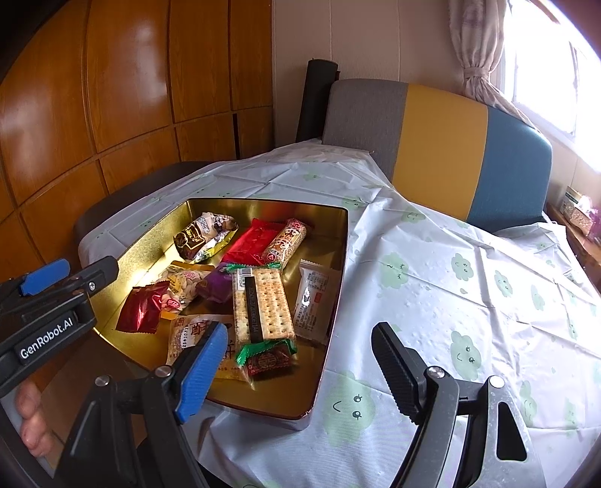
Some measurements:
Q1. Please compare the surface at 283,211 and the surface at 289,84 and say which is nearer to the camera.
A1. The surface at 283,211 is closest.

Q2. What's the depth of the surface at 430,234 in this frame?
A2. The surface at 430,234 sits about 13.8 inches away.

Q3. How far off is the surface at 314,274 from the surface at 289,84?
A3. 57.5 inches or so.

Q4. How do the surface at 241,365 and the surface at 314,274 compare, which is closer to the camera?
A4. The surface at 241,365, I think.

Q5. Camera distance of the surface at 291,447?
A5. The depth is 5.4 inches.

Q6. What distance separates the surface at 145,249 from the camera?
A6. Close to 11.1 inches.

